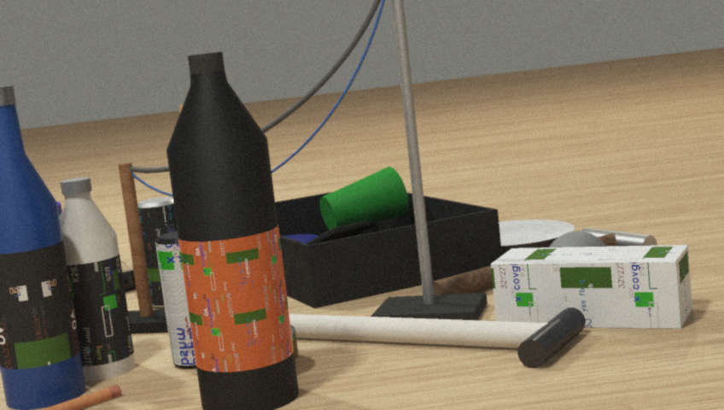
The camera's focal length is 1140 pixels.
[request] What is the true 3D distance from the hammer @ (450, 332) to the box @ (595, 285)? Tell me briefly.
[reply] 15.1cm
[request] What is the true 3D distance from the cup @ (366, 200) to the bottle @ (96, 284)? Tell me briefly.
[reply] 52.1cm
[request] What is the true 3D distance from point (119, 222) to point (647, 90)? Tell me briefly.
[reply] 220.0cm
